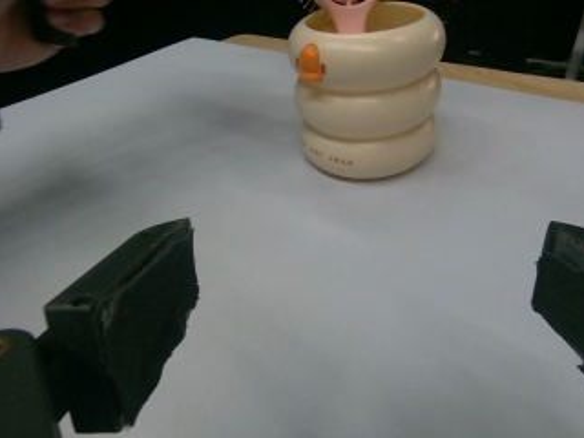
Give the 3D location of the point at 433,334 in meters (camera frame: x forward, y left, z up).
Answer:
(0.181, -0.066, -0.054)

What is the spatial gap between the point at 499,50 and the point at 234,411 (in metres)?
1.849

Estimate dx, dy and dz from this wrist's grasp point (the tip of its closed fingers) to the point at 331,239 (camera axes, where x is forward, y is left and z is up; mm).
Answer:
(130, -6, -7)

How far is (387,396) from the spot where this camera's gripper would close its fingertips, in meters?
0.089

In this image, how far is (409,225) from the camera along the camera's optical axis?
0.786 feet

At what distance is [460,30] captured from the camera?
5.765 feet

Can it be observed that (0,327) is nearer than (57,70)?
Yes

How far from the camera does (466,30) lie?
172.8 cm

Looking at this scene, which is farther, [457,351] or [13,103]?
[13,103]

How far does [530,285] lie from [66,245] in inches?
11.23

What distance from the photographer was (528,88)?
39.3 centimetres

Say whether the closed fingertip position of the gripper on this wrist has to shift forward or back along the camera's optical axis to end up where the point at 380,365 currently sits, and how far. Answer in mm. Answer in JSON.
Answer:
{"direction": "forward", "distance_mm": 63}

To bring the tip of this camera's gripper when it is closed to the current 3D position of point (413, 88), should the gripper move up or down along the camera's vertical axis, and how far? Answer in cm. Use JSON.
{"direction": "up", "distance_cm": 8.8}

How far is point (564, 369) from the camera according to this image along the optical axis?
0.157 meters

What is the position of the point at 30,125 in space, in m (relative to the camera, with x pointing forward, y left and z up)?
(0.452, 0.282, 0.102)

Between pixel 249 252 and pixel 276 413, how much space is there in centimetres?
10.1

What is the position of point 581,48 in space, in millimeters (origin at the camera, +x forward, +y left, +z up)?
(1303, -1016, 601)

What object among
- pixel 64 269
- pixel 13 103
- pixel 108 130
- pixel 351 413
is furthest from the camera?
pixel 13 103

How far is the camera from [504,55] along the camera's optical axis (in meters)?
1.563

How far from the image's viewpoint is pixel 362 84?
233 millimetres

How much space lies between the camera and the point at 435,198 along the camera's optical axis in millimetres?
256

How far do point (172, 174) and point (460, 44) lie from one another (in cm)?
187.1

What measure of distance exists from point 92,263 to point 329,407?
176 mm

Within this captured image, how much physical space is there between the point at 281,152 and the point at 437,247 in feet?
0.520

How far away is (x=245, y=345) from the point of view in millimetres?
194

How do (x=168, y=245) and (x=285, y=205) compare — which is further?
(x=285, y=205)

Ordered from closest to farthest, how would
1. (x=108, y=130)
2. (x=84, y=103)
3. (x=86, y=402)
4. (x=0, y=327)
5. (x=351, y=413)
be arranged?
(x=86, y=402) < (x=351, y=413) < (x=0, y=327) < (x=108, y=130) < (x=84, y=103)
